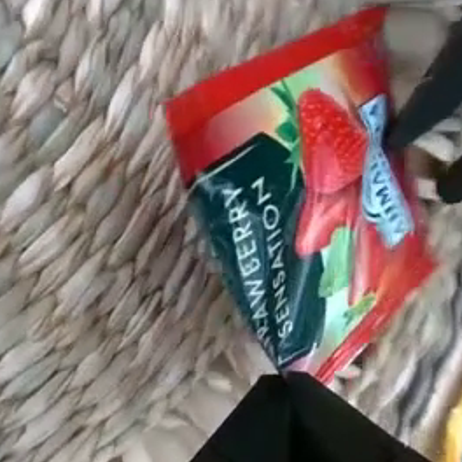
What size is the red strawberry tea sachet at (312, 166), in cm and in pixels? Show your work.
True span ≈ 6.6 cm
Opposite edges: (266, 53), (381, 331)
Span in the image = √((381 − 266)² + (331 − 53)²) = 301 px
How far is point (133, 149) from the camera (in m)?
0.10
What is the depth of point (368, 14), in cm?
12.2
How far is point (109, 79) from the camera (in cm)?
9.6
